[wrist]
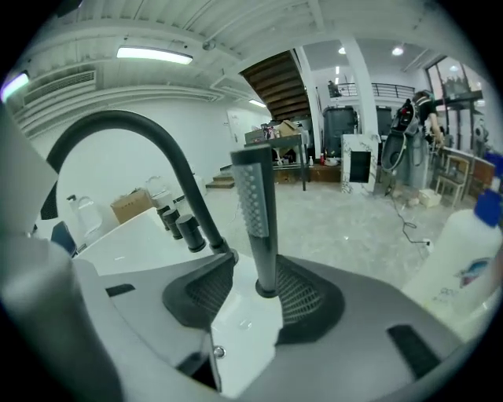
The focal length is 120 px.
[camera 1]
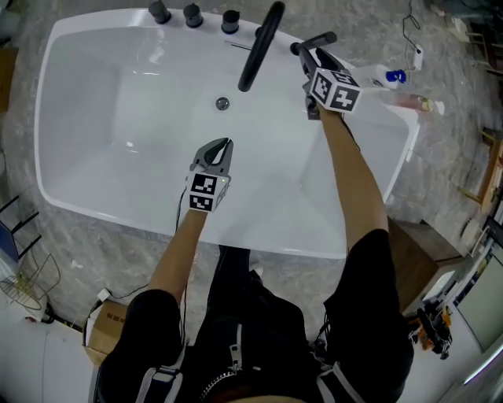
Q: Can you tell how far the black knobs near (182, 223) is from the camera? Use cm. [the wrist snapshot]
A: I'd estimate 22 centimeters.
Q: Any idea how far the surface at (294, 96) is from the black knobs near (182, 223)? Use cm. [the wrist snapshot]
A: 386 centimeters or so.
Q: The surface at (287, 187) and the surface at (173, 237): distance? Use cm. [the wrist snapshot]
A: It comes to 193 centimeters.
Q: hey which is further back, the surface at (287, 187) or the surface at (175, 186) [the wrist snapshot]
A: The surface at (175, 186) is farther.
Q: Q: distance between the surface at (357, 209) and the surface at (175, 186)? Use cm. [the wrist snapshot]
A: Close to 325 centimeters.
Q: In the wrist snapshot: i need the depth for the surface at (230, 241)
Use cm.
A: Roughly 109 centimeters.
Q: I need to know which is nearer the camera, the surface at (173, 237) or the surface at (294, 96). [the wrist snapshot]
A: The surface at (173, 237) is closer.
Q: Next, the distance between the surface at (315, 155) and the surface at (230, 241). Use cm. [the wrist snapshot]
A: It's about 206 centimeters.
